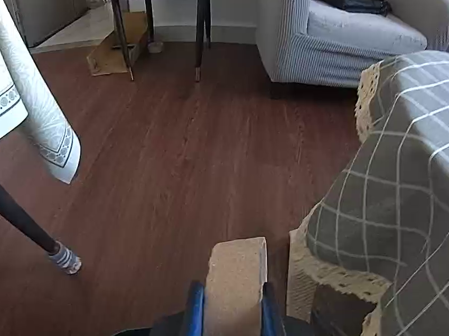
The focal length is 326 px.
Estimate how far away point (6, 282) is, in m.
0.663
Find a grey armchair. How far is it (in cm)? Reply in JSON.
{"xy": [345, 19], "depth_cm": 90.2}
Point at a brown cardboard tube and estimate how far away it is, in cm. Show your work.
Location: (236, 289)
Opposite edges: (204, 297), (260, 300)
Apparent size = sqrt((260 - 204)^2 + (300 - 297)^2) = 56 px
Physical size ≈ 2.0 cm
Distance = focal length * physical size / apparent size = 326 * 2.0 / 56 = 11.6 cm
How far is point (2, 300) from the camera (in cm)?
63.2
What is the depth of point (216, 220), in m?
0.811
